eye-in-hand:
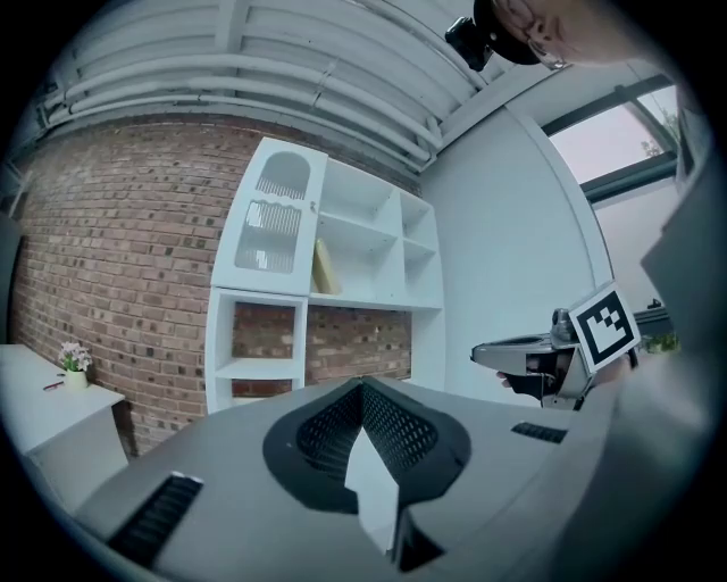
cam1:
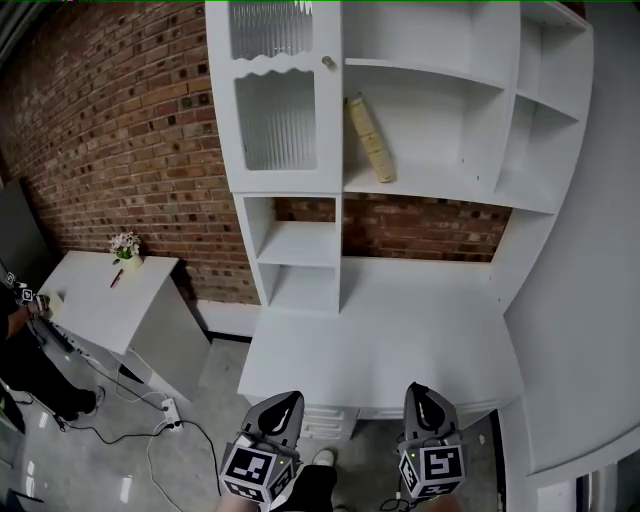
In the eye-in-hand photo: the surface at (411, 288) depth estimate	105.0 cm
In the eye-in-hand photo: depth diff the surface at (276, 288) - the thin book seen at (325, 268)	-12.9 cm
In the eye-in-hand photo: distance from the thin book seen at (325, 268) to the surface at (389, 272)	33.9 cm
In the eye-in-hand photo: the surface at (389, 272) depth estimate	83.2 cm
